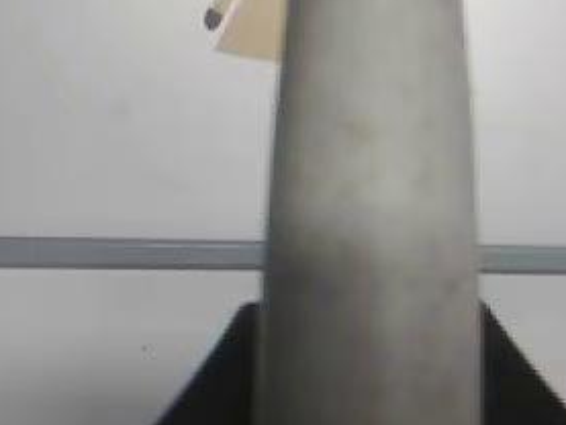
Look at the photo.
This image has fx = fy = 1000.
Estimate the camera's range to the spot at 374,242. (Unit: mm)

The distance between the lens and the spot at 374,242 is 87 millimeters.

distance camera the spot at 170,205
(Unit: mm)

The depth of the spot at 170,205 is 307 millimeters.

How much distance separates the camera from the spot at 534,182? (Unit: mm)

The distance from the camera to the spot at 534,182 is 309 millimeters.

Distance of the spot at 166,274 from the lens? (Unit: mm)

The camera sees the spot at 166,274 at a depth of 314 millimeters.

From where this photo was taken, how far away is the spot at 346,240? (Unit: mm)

The z-distance from the camera to the spot at 346,240 is 87 millimeters.

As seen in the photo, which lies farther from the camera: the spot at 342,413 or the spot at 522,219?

Comparing the spot at 342,413 with the spot at 522,219, the object at greater depth is the spot at 522,219.

